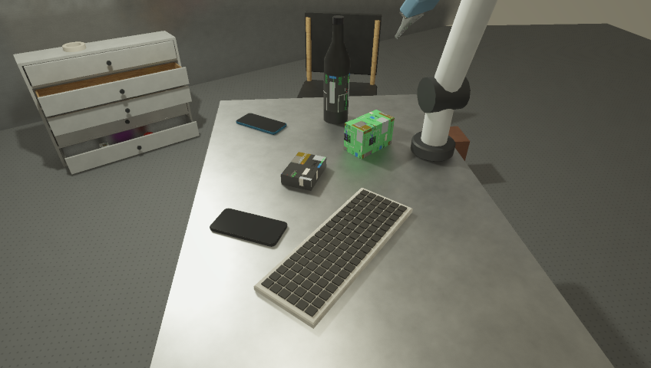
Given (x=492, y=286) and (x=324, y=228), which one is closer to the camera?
(x=492, y=286)

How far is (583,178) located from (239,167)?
2247mm

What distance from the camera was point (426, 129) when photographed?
1.02 m

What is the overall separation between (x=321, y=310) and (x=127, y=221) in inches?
66.99

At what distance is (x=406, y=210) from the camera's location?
2.784 ft

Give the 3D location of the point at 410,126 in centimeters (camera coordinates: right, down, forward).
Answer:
(25.8, -17.6, 119.6)

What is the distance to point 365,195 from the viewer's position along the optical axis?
887mm

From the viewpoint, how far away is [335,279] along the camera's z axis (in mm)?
688

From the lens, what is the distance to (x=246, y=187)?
933 mm

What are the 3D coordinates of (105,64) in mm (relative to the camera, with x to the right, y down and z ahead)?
(-1272, -695, 2278)

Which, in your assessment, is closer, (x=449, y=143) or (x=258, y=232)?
(x=258, y=232)

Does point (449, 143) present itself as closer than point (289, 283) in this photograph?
No

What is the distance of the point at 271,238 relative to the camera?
78.3cm

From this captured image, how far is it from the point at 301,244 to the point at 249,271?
0.11 m

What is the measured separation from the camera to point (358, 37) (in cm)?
219.7

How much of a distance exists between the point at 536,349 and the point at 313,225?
44.7cm

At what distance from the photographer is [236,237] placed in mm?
791

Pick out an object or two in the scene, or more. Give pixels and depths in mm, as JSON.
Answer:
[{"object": "keyboard", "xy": [332, 256], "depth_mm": 733}, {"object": "bottle", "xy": [336, 77], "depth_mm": 1112}, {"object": "box", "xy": [303, 171], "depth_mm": 937}, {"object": "phone", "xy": [261, 123], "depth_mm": 1179}]
